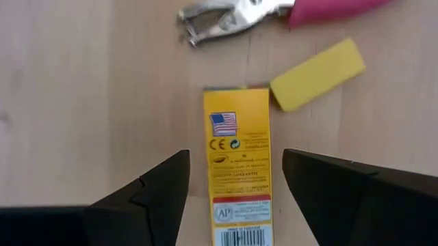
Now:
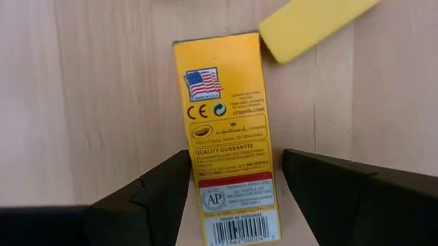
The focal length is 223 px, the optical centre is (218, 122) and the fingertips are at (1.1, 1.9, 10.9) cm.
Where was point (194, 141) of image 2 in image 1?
[212, 166]
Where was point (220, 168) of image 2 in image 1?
[231, 189]
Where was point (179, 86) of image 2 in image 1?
[205, 123]
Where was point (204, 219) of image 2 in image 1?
[215, 228]
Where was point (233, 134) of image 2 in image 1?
[243, 163]
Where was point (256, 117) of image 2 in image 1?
[262, 152]
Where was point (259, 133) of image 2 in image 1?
[263, 164]
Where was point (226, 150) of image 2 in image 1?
[237, 175]
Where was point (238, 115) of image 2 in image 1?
[248, 149]
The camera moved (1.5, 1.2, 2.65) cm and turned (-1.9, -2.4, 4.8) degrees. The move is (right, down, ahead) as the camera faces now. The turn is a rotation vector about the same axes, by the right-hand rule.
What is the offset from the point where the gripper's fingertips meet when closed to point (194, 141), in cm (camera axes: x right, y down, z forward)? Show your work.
Match in image 1: (212, 166)
Lens distortion: small
Without the rotation = (212, 166) rotated by (1.9, 2.4, -4.8) degrees = (225, 158)
Parallax in x = 225 − 194 = 31 px
Pixels from centre = 225 − 218 = 7 px
Depth = (focal length × move right − pixels from centre × move ahead) / parallax = (223 × 1.5 − 7 × 2.65) / 31 = (334.5 − 18.55) / 31 = 315.95 / 31 = 10.2 cm
Right of the camera = (x − centre x) × depth / focal length = (194 − 218) × 10.2 / 223 = -1.1 cm
Down from the camera = (y − centre y) × depth / focal length = (141 − 122) × 10.2 / 223 = 0.9 cm
From the fingertips = (right, down, depth) − fingertips = (-1.1, 0.9, 10.2) − (1.1, 1.9, 10.9) = (-2.2, -1.0, -0.7) cm
If I closed now, would that point be between the fingertips? maybe
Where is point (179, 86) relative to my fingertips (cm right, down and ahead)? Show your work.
Match in image 1: (205, 123)
Lens distortion: small
Without the rotation = (205, 123) rotated by (1.9, 2.4, -4.8) degrees = (214, 116)
Parallax in x = 214 − 179 = 35 px
Pixels from centre = 214 − 218 = -4 px
Depth = (focal length × move right − pixels from centre × move ahead) / parallax = (223 × 1.5 − (-4) × 2.65) / 35 = (334.5 − (-10.6)) / 35 = 345.1 / 35 = 9.9 cm
Right of the camera = (x − centre x) × depth / focal length = (179 − 218) × 9.9 / 223 = -1.7 cm
Down from the camera = (y − centre y) × depth / focal length = (86 − 122) × 9.9 / 223 = -1.6 cm
From the fingertips = (right, down, depth) − fingertips = (-1.7, -1.6, 9.9) − (1.1, 1.9, 10.9) = (-2.8, -3.5, -1.0) cm
If I closed now, would that point be between the fingertips? no
